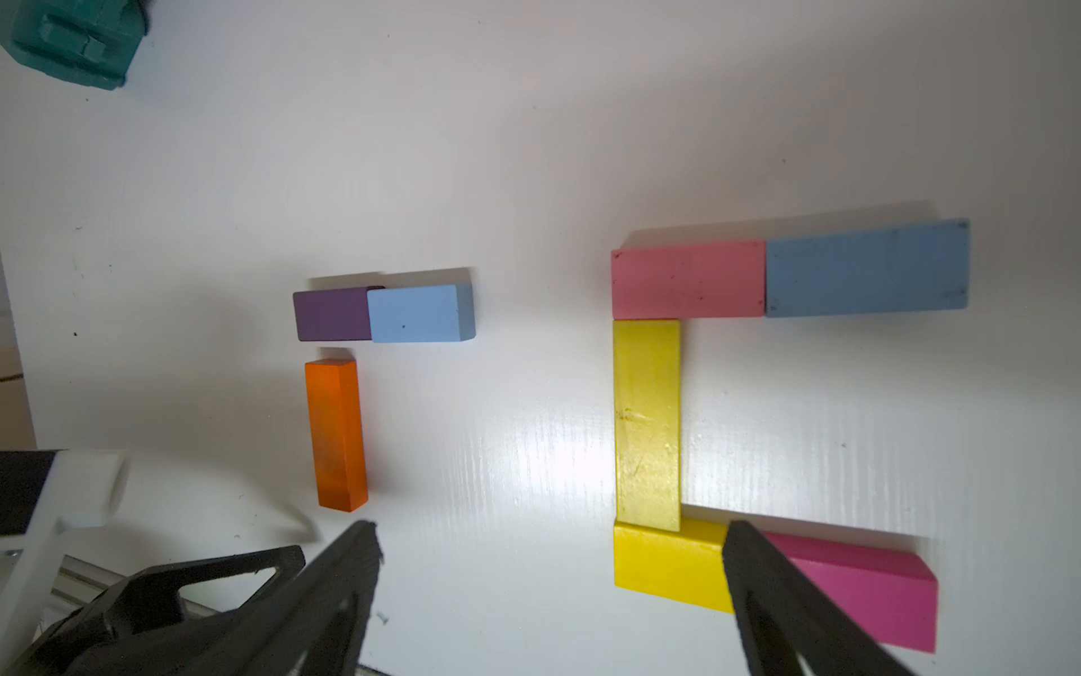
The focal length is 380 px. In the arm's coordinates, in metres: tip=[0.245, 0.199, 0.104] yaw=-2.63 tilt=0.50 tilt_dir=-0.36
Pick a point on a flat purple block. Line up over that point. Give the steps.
Flat purple block: pixel (333, 314)
Spot straight below the gripper: (608, 434)
Error right in the picture ≈ -0.163 m
Error up in the picture ≈ 0.050 m
Picture right, in the arm's axes = (cos(yaw), sin(yaw)) = (cos(-2.63), sin(-2.63)) = (-0.872, -0.490)
Picture up, in the arm's axes = (-sin(yaw), cos(yaw)) = (0.490, -0.872)
Move = error right · picture right + error up · picture up = -0.163 · (-0.872, -0.490) + 0.050 · (0.490, -0.872) = (0.167, 0.036) m
Target = tip + move = (0.245, 0.199) + (0.167, 0.036) = (0.412, 0.235) m
Distance to move = √(0.167² + 0.036²) = 0.171 m
Lined up to begin with (within 0.02 m)? 0.171 ≥ 0.02, so no
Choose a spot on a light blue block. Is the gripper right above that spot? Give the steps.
Light blue block: pixel (420, 313)
Spot straight below the gripper: (608, 434)
Error right in the picture ≈ -0.101 m
Error up in the picture ≈ 0.052 m
Picture right, in the arm's axes = (cos(yaw), sin(yaw)) = (cos(-2.63), sin(-2.63)) = (-0.872, -0.490)
Picture up, in the arm's axes = (-sin(yaw), cos(yaw)) = (0.490, -0.872)
Move = error right · picture right + error up · picture up = -0.101 · (-0.872, -0.490) + 0.052 · (0.490, -0.872) = (0.114, 0.004) m
Target = tip + move = (0.245, 0.199) + (0.114, 0.004) = (0.359, 0.203) m
Distance to move = √(0.114² + 0.004²) = 0.114 m
Lined up (within 0.02 m)? 0.114 ≥ 0.02, so no
